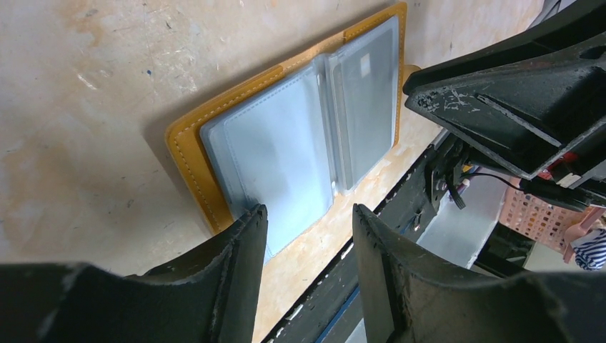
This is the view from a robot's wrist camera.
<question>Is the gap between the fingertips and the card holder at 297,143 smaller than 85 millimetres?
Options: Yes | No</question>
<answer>Yes</answer>
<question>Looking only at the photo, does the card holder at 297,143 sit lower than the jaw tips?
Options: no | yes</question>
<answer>no</answer>
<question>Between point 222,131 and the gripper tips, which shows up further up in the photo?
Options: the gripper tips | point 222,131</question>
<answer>point 222,131</answer>
